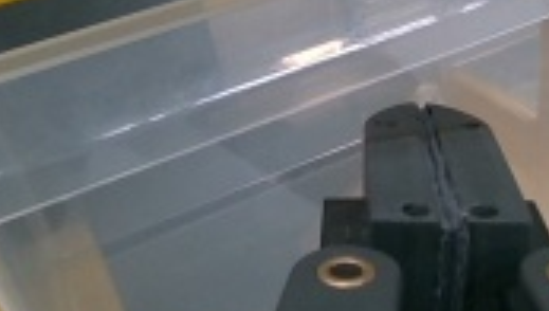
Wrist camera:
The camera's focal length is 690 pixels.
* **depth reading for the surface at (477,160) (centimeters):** 9.4
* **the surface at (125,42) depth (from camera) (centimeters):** 7.0
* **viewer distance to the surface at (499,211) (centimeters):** 8.2
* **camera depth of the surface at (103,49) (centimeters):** 6.9
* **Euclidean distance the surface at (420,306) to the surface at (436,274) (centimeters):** 0.5
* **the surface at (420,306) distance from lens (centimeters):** 8.3
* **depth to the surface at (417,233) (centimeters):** 8.1
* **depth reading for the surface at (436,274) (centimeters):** 8.2
